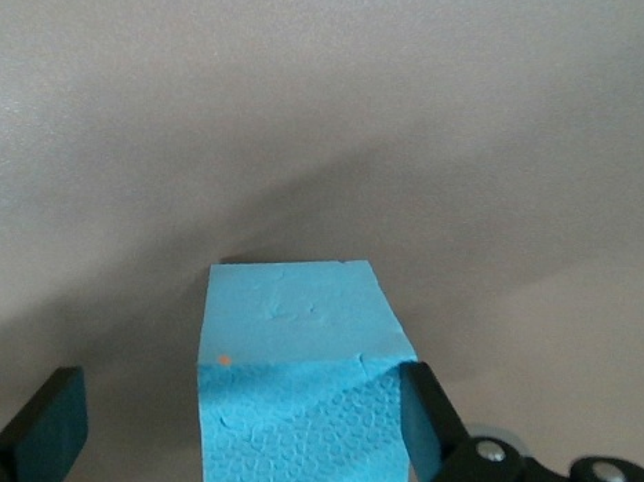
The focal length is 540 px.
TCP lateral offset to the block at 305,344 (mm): 18 to the right
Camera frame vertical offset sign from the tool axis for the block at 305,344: up
